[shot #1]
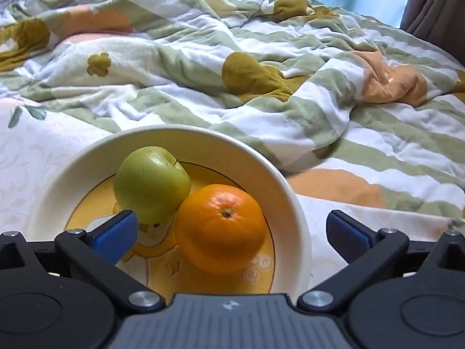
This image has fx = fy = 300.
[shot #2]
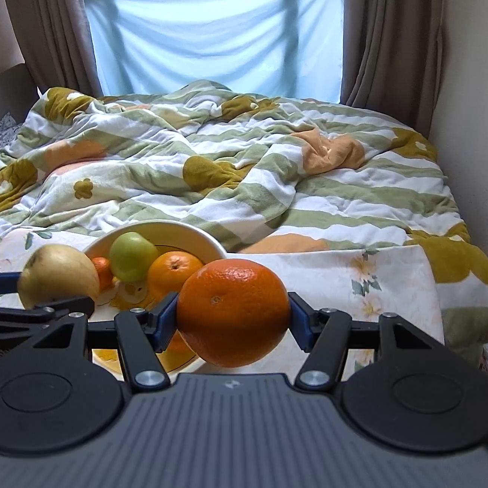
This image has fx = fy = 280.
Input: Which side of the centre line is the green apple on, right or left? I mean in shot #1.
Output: left
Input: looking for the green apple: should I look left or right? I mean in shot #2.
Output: left
